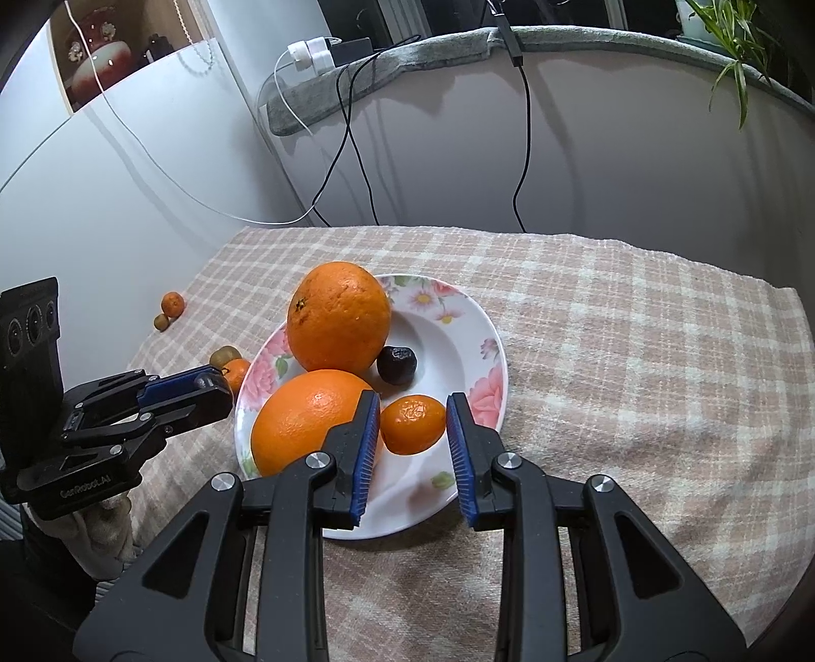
Answer farther or closer: relative to the camera, which way must the small dark fruit seen at <397, 364> move to reach the small orange seen at <411, 423>?
Closer

The small orange seen at <411, 423> is staying where it is; to get the flowered plate seen at <454, 338> there, must it go farther from the camera or closer to it?
Closer

Is the small dark fruit seen at <397, 364> less than 2 inches wide from edge to edge? Return a boolean.
True

What displacement of the small dark fruit seen at <397, 364>, in camera-frame left/right, up/down and forward/back, would make it coincide with the big orange seen at <337, 323>? I need it in inches.
Left 1.2 inches, up 1.0 inches and back 1.1 inches

To be placed on the small orange seen at <411, 423>, does the big orange seen at <337, 323> have to go down or up in the frame?
Down

